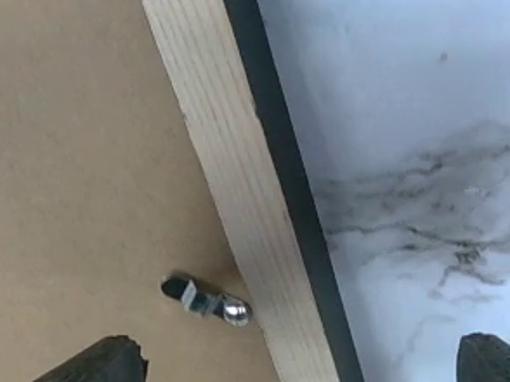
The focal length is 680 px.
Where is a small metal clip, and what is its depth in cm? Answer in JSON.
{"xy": [202, 301], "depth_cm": 17.5}
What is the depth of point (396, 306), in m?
0.18
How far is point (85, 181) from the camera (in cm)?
16.2
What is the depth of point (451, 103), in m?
0.14
